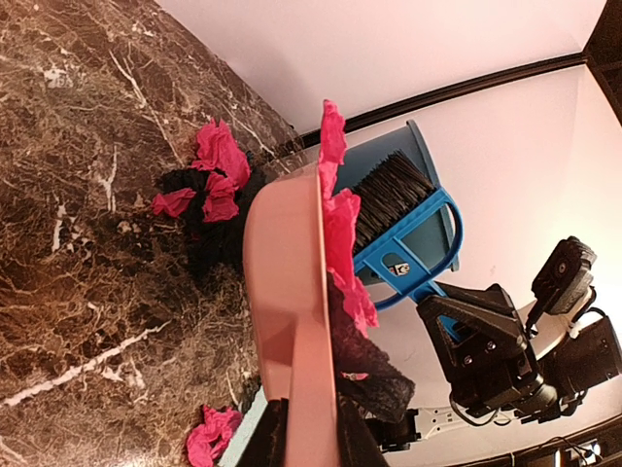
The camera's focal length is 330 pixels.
ok so the spot at pixel (x=94, y=262) and the spot at pixel (x=166, y=248), which one is further away from the camera in this shot
the spot at pixel (x=166, y=248)
Tell me how far it is between the spot at pixel (x=269, y=277) and the spot at pixel (x=252, y=99). Roughly is fine.
~60 cm
From where the camera stands, is the spot at pixel (x=269, y=277) or the spot at pixel (x=548, y=429) closer?
the spot at pixel (x=269, y=277)
Tell me the distance between the camera and the spot at pixel (x=252, y=99). Roughly is fine.
~65 cm
camera to the spot at pixel (x=478, y=317) distance pls
Roughly is fine.
~20 cm
How far into the scene is the spot at pixel (x=492, y=360), counting from the camera? Roughly is fine.
~20 cm
